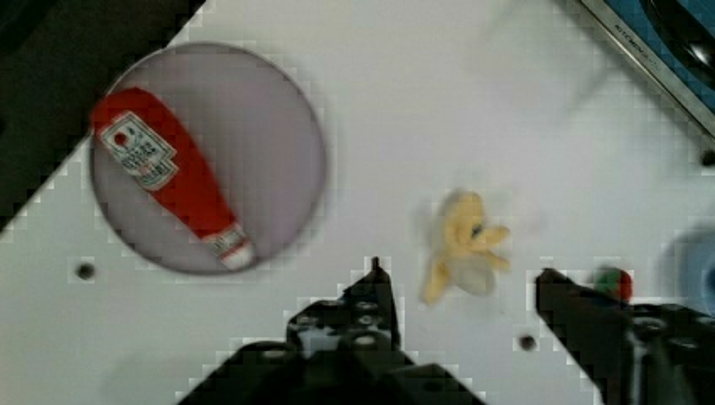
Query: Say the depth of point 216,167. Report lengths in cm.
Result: 49.4 cm
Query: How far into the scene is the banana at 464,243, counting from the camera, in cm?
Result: 53.5 cm
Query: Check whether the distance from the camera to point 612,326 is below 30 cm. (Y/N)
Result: Y
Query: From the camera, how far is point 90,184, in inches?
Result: 20.0 in
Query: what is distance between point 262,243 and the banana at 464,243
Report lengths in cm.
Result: 20.4 cm
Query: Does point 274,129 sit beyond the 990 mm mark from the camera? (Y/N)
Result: N
